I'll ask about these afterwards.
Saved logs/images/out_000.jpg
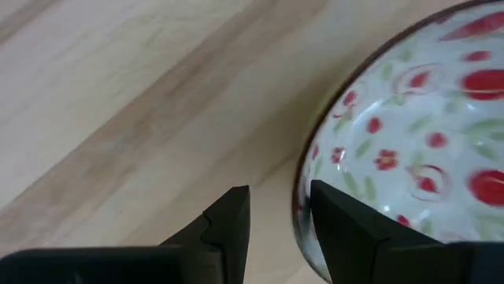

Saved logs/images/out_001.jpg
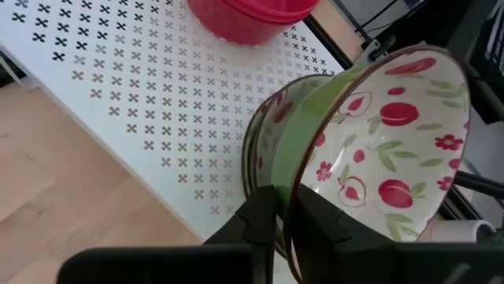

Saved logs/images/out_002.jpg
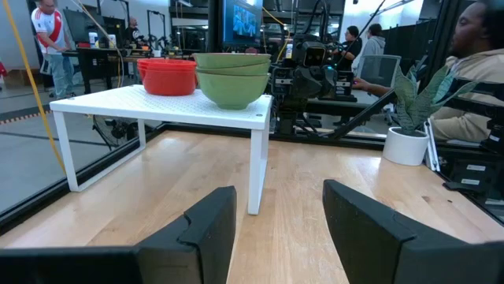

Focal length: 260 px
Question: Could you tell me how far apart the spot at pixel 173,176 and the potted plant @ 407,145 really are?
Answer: Best guess: 558 mm.

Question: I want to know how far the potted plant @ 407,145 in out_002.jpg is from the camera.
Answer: It's about 631 mm away.

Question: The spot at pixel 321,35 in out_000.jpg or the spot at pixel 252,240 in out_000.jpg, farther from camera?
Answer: That would be the spot at pixel 252,240 in out_000.jpg.

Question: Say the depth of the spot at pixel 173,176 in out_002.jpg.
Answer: It's about 511 mm away.

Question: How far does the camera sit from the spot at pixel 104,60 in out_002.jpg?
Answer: About 3900 mm.

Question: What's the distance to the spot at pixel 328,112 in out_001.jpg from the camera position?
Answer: I'd say 86 mm.

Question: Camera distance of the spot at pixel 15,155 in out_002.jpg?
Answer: The camera is 2392 mm from the spot at pixel 15,155 in out_002.jpg.

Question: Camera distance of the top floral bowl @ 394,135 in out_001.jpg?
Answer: I'd estimate 150 mm.

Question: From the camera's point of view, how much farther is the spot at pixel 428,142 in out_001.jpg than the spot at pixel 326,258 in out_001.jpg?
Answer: Close to 83 mm.

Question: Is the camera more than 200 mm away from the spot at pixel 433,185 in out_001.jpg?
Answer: No

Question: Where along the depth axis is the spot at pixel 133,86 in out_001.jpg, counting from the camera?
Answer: Estimated at 178 mm.

